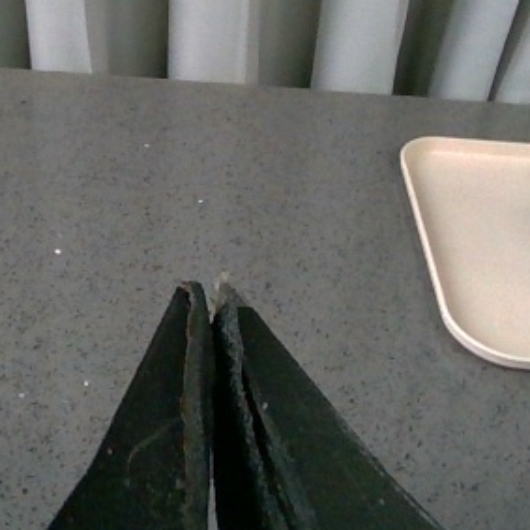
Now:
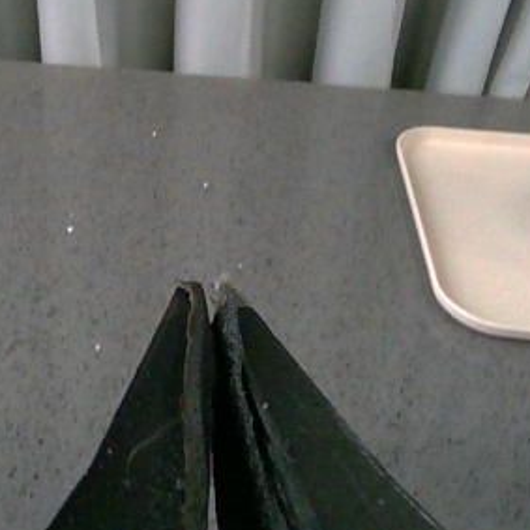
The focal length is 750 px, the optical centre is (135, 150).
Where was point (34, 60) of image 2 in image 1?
[22, 67]
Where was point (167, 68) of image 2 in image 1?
[161, 74]
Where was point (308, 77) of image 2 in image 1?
[307, 83]
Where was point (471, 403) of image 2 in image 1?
[484, 443]
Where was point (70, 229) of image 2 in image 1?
[58, 251]
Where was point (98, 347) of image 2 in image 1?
[86, 383]
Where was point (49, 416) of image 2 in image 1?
[33, 462]
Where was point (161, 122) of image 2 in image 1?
[155, 133]
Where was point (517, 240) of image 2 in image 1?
[529, 260]
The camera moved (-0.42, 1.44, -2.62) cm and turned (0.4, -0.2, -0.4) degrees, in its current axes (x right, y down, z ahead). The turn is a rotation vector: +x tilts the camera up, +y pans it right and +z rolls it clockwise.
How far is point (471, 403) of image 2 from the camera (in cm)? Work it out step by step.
Same point in image 1: (484, 443)
Lens distortion: small
With the camera's turn undone = (484, 443) rotated by (-0.4, 0.2, 0.4) degrees = (486, 452)
Disparity in y = 452 - 403 = 49 px
Pixels from centre = 452 - 150 = 302 px
Depth = (focal length * move down - pixels from centre * move ahead) / disparity = (750 * 1.44 - 302 * (-2.62)) / 49 = (1080 - (-791.24)) / 49 = 1871.24 / 49 = 38.2 cm
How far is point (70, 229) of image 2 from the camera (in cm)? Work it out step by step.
Same point in image 1: (58, 251)
Lens distortion: small
With the camera's turn undone = (58, 251) rotated by (-0.4, 0.2, 0.4) degrees = (60, 256)
Disparity in y = 256 - 229 = 27 px
Pixels from centre = 256 - 150 = 106 px
Depth = (focal length * move down - pixels from centre * move ahead) / disparity = (750 * 1.44 - 106 * (-2.62)) / 27 = (1080 - (-277.72)) / 27 = 1357.72 / 27 = 50.3 cm
